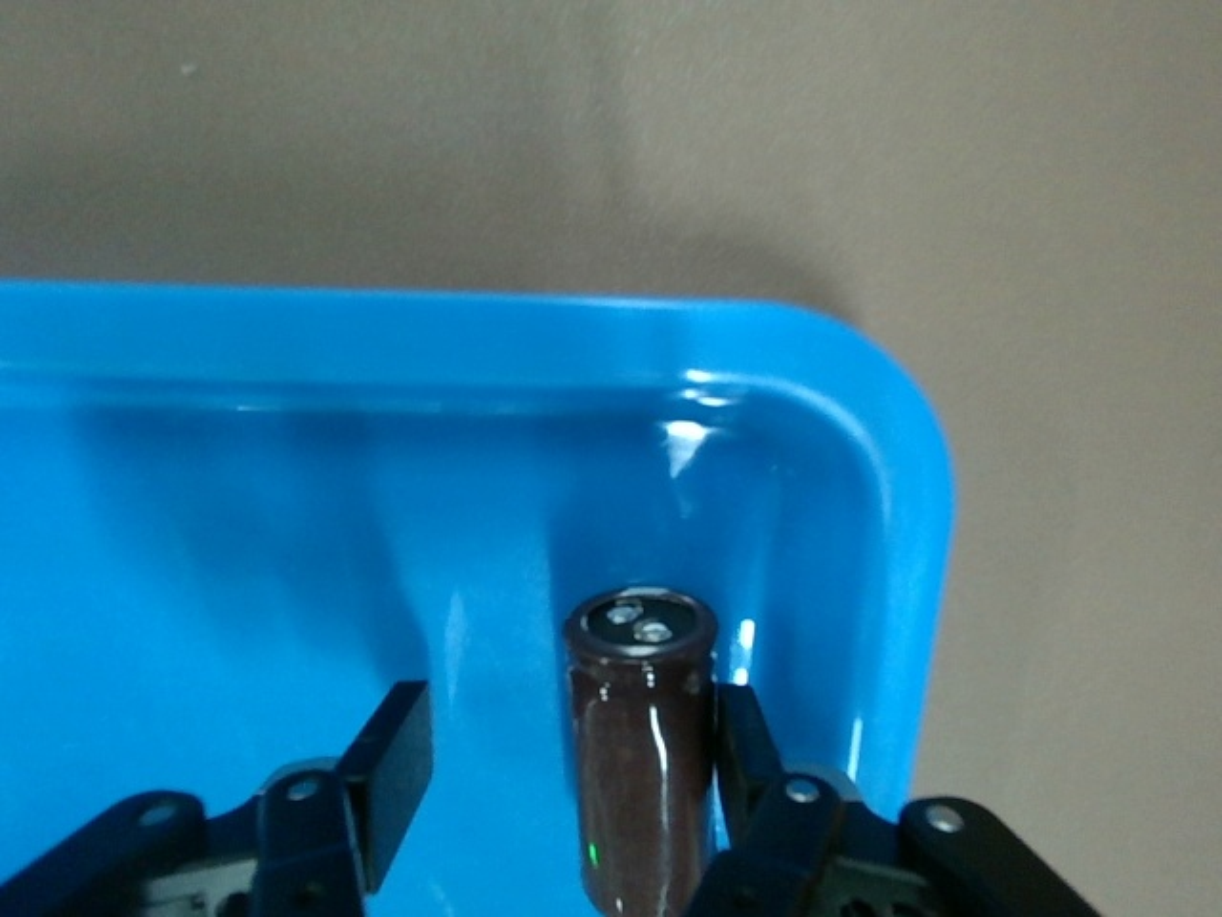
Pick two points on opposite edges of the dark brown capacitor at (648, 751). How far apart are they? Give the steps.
True size ≈ 2.7 cm
Endpoints: (573, 751), (715, 751)
Size in the image = 715 - 573 = 142 px
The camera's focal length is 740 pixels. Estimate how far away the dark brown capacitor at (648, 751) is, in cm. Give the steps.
Depth = focal length × true size / size in the image = 740 × 2.7 / 142 = 14.1 cm
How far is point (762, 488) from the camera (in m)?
0.150
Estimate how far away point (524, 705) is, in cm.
16.3
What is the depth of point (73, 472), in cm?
14.4
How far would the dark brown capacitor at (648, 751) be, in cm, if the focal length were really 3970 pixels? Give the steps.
Depth = focal length × true size / size in the image = 3970 × 2.7 / 142 = 75.5 cm
